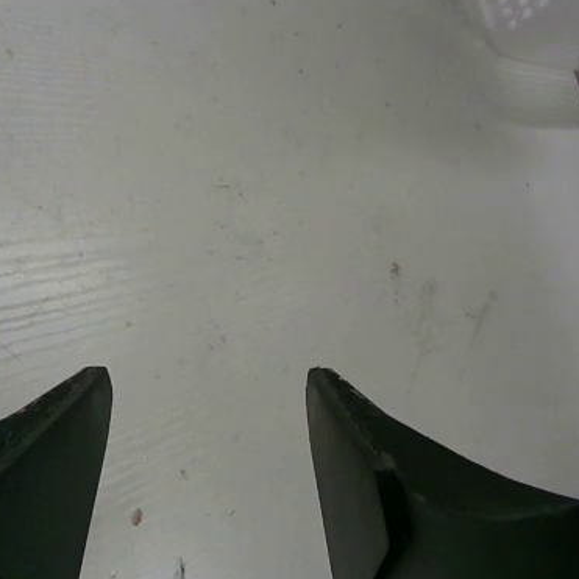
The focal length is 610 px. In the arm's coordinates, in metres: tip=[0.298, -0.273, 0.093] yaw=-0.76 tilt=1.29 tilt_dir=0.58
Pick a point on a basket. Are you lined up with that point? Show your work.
Basket: pixel (570, 0)
Going straight down, the gripper lands at: (72, 423)
Offset right in the picture ≈ 0.311 m
Offset up in the picture ≈ 0.313 m
Picture right, in the arm's axes = (cos(yaw), sin(yaw)) = (cos(-0.76), sin(-0.76)) = (0.725, -0.689)
Picture up, in the arm's axes = (-sin(yaw), cos(yaw)) = (0.689, 0.725)
Move = offset right · picture right + offset up · picture up = 0.311 · (0.725, -0.689) + 0.313 · (0.689, 0.725) = (0.441, 0.013) m
Goal = tip + move = (0.298, -0.273) + (0.441, 0.013) = (0.739, -0.260) m
Distance to move = √(0.441² + 0.013²) = 0.441 m
Lined up (within 0.02 m)? 0.441 ≥ 0.02, so no
